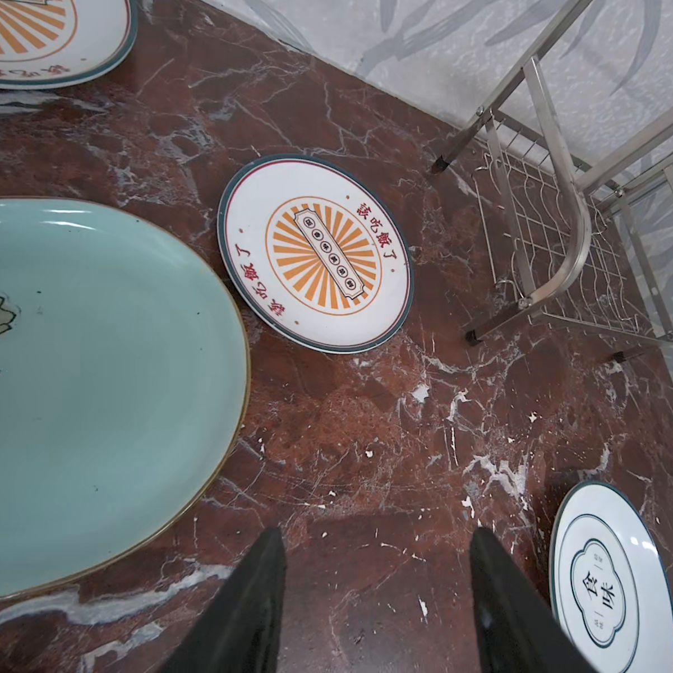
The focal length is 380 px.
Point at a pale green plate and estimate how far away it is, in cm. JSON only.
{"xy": [80, 379], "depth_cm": 21.6}
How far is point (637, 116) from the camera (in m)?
0.634
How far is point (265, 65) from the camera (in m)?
0.389
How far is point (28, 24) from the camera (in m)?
0.268
